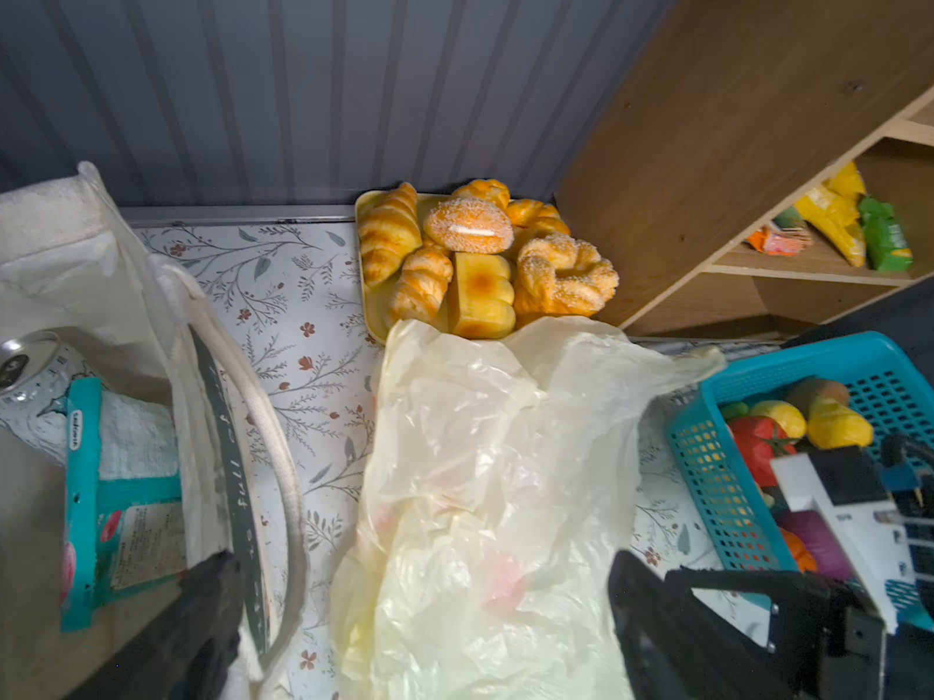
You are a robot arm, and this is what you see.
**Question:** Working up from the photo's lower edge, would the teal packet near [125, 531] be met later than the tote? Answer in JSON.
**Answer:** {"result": "no"}

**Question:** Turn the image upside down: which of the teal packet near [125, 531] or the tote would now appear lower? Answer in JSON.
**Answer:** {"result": "the tote"}

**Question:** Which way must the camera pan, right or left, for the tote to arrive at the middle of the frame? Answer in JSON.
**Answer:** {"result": "left"}

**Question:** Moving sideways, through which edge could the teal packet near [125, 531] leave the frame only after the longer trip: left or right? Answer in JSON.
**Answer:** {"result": "right"}

